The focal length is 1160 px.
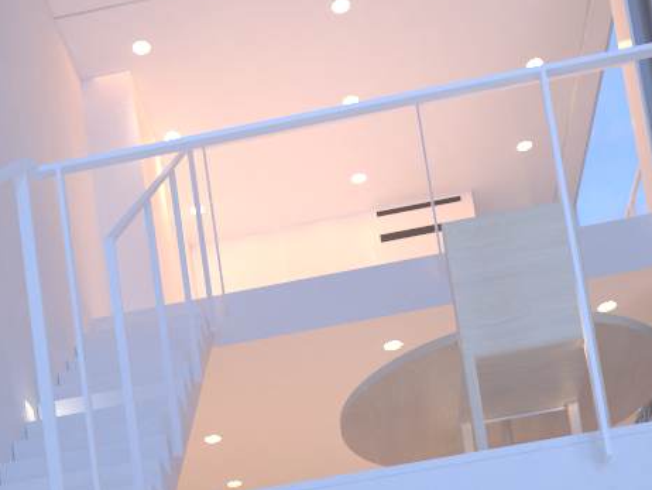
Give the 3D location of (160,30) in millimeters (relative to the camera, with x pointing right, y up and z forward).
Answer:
(-542, 632, 4466)

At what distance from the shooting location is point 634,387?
2288 mm

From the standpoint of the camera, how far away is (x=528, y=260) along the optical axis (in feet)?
6.07

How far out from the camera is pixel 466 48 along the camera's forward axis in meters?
4.78

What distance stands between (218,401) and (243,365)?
0.25 m

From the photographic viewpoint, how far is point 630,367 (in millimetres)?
2209

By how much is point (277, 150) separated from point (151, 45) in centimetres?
73

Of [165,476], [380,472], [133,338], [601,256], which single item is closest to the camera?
[380,472]

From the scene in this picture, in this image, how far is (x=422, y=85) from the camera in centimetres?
490

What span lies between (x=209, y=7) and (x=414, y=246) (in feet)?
4.60

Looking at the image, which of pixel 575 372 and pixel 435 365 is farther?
pixel 435 365

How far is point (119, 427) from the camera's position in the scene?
265 cm

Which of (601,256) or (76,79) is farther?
(76,79)

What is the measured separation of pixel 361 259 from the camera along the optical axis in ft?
17.7

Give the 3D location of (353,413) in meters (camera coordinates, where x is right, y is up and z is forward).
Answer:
(0.05, -0.28, 2.20)

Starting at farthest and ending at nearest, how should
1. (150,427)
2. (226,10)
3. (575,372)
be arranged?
(226,10) > (150,427) > (575,372)

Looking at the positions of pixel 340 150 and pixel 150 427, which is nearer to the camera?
pixel 150 427

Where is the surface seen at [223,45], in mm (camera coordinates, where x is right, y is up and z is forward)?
(-344, 602, 4573)

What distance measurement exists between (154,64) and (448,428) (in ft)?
8.41

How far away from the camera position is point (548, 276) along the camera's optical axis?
1834 mm

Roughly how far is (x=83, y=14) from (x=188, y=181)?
924 millimetres

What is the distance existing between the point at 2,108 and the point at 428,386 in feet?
5.40

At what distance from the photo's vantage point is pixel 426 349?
6.71ft
